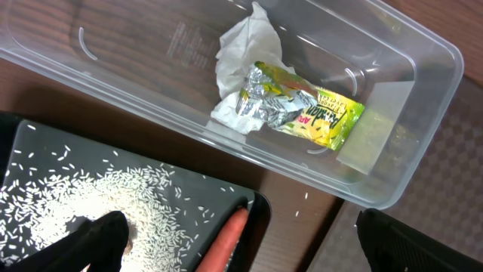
Input: How far ahead of the fingertips, along the gripper's axis, is the carrot?
Output: Looks like 10 centimeters.
Input: Straight-line distance, gripper fingertips to the black tray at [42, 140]?
Output: 25 centimeters away.
Input: teleop check: sideways distance from claw to the carrot?
Output: Should be 3 centimeters left.
